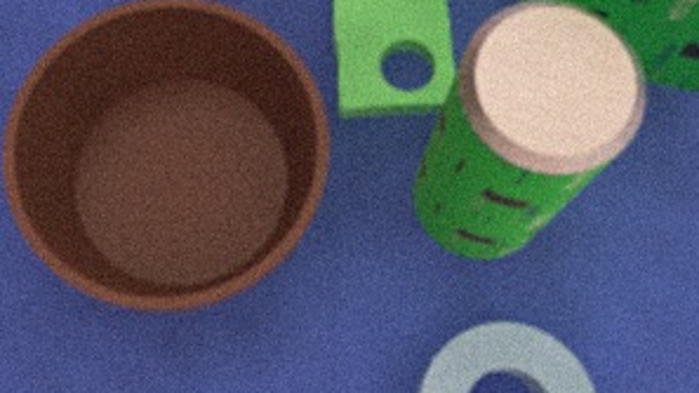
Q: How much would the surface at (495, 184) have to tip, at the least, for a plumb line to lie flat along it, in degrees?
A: 0 degrees
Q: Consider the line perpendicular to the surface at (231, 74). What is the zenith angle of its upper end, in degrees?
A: 65 degrees
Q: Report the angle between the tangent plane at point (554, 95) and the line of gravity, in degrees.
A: 90 degrees
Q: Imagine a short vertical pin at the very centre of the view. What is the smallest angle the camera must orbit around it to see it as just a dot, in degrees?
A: 15 degrees
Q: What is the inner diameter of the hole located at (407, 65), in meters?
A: 0.023 m
